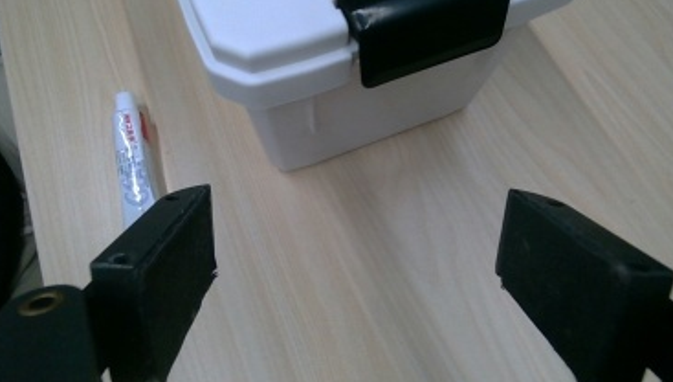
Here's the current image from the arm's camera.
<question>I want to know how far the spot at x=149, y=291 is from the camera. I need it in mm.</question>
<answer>66 mm.</answer>
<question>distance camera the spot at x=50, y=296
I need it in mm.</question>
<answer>61 mm.</answer>
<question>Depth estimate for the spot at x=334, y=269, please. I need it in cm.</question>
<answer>26.5 cm.</answer>
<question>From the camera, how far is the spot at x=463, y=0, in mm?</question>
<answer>154 mm.</answer>
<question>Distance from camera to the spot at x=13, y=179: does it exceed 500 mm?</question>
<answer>No.</answer>
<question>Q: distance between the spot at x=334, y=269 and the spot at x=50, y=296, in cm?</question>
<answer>21.2 cm.</answer>
